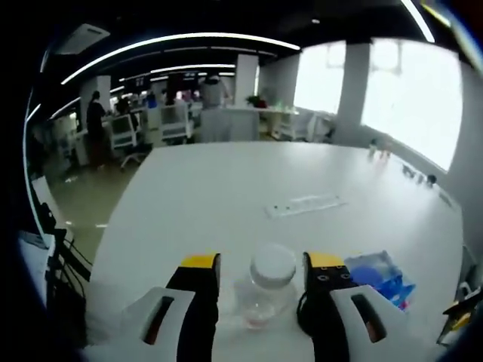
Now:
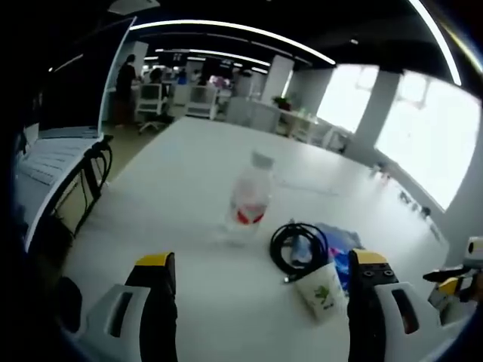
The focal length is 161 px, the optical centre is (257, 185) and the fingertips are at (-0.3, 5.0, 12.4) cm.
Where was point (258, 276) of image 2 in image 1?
[290, 352]
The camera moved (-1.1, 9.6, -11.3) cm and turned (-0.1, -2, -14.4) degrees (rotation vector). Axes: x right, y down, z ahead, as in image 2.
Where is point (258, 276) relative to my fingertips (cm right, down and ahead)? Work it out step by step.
Same point in image 1: (290, 352)
Lens distortion: too large to triangulate
Estimated depth ≈ 24.4 cm
Right of the camera ≈ 0.2 cm
Down from the camera ≈ 15.6 cm
From the fingertips = (right, down, depth) - fingertips = (0.2, 15.6, 24.4) - (-0.3, 5.0, 12.4) = (0.5, 10.6, 12.0) cm
Is that point where the fingertips would close? no
